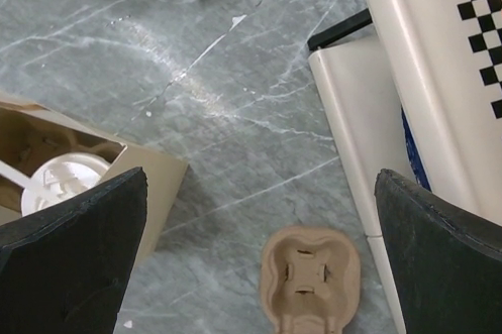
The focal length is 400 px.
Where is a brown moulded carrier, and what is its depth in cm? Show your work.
Location: (310, 281)
Endpoints: (261, 298), (358, 301)
Span in pixels = sqrt((358 - 261)^2 + (301 - 298)^2) = 97 px
Actual span ≈ 10.2 cm
Depth = focal length * actual span / span in pixels = 400 * 10.2 / 97 = 42.1 cm
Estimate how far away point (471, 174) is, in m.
0.263
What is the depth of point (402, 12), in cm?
27.2
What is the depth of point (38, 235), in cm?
8.3
